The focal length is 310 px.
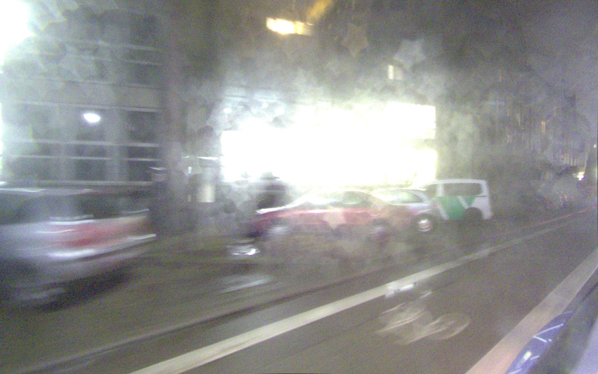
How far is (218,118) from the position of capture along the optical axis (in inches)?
648

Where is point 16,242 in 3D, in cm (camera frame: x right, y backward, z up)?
(-332, -368, -67)

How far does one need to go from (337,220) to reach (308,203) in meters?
0.84

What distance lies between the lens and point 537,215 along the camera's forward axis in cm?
1399

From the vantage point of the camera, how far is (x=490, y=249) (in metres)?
11.6

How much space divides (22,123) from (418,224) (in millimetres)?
15010

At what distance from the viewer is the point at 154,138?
1322 centimetres

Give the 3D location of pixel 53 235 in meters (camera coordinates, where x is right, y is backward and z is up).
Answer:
(-2.87, -3.68, -0.60)

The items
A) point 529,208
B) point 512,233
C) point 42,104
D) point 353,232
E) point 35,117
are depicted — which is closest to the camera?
point 353,232

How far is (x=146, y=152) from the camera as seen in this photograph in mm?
12282

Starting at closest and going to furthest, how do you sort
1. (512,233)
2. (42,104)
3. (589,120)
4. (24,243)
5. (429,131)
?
(24,243)
(512,233)
(42,104)
(429,131)
(589,120)

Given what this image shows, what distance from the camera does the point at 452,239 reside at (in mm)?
8354

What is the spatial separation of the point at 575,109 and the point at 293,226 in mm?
81435

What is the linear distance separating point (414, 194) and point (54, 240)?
937 centimetres

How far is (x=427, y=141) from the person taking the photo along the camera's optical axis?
25.8m

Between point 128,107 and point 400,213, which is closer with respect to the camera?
point 400,213

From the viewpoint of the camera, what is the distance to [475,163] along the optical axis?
30255mm

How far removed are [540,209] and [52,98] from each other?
21.2m

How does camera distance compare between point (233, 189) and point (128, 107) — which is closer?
point (128, 107)

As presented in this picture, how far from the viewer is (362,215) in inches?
316

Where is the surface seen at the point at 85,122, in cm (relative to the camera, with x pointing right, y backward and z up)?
(-1061, -1562, 296)

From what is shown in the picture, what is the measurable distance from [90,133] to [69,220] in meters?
14.4

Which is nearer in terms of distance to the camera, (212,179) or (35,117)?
(35,117)
